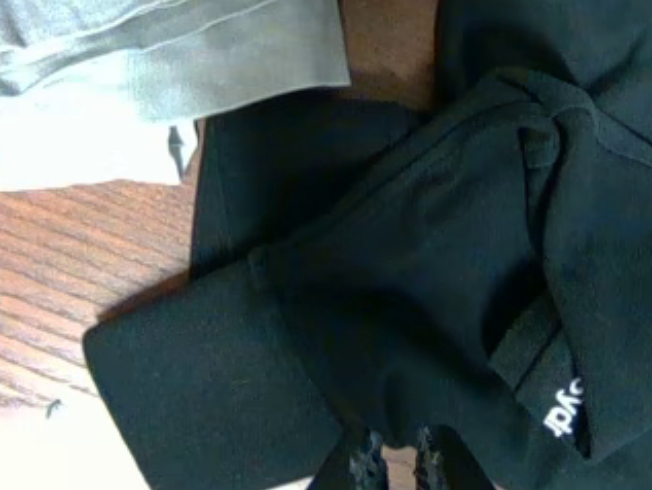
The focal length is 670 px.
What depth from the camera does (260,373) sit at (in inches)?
8.94

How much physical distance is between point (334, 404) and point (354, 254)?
5.1 centimetres

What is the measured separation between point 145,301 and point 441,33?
142 mm

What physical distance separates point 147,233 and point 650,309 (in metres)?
0.169

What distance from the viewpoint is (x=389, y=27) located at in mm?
242

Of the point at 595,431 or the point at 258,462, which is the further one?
the point at 258,462

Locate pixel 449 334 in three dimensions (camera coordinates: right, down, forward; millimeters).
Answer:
(43, 31, 226)

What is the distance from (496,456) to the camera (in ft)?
0.760

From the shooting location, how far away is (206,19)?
0.199 meters

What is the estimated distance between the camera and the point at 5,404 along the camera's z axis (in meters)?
0.233

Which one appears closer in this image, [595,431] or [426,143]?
[595,431]

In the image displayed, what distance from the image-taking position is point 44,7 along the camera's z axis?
0.179 metres

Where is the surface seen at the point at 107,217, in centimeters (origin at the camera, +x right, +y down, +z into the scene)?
(-7.3, -1.0, 23.5)

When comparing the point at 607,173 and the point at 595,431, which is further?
the point at 607,173

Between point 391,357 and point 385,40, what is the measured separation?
0.374 ft

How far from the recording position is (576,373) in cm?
19.8

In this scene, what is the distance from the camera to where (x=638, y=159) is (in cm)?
23.7

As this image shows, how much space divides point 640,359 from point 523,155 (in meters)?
0.076

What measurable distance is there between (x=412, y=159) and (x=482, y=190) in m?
0.026

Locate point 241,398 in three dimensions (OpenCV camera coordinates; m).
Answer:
(-0.027, 0.051, 0.227)

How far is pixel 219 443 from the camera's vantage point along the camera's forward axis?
0.229 metres
